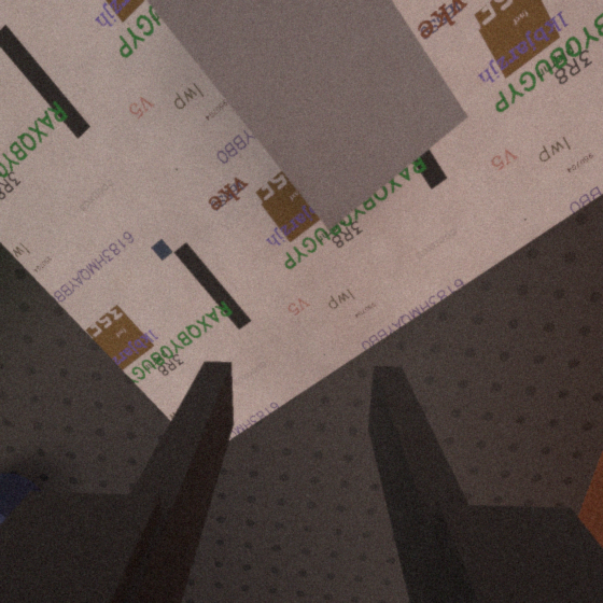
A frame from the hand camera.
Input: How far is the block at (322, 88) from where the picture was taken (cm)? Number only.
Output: 6.1
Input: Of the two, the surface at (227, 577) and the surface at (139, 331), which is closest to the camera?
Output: surface at (139, 331)
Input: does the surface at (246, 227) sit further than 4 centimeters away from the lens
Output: yes
